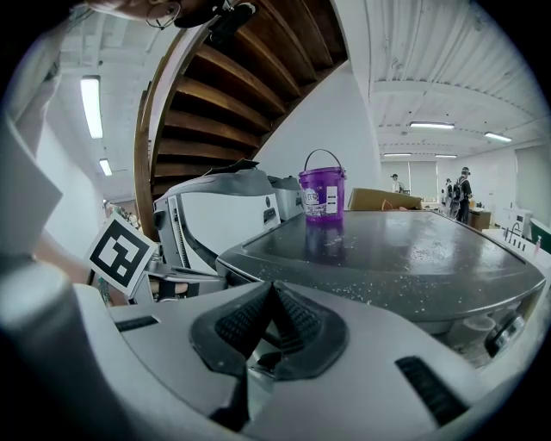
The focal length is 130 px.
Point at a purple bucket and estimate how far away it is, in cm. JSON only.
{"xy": [322, 186], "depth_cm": 38.0}
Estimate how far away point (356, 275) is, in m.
0.136
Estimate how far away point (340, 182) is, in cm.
37.8
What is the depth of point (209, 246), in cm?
47.6
